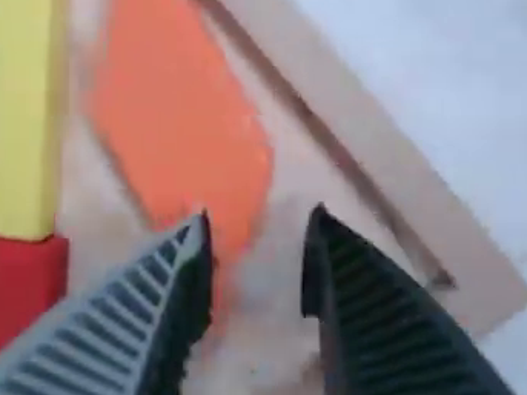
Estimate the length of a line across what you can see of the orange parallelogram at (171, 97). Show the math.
Actual size ≈ 2.7 cm
Edge pixels: (102, 140), (230, 63)
Size in the image = √((230 - 102)² + (140 - 63)²) = 149 px
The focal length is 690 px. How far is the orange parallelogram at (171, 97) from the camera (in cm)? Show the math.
Distance = focal length · actual size / size in the image = 690 · 2.7 / 149 = 12.5 cm
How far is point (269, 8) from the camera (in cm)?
12.3
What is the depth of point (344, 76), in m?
0.123
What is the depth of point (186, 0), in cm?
12.3
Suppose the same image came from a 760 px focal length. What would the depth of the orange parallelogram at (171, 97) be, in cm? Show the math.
Distance = focal length · actual size / size in the image = 760 · 2.7 / 149 = 13.8 cm
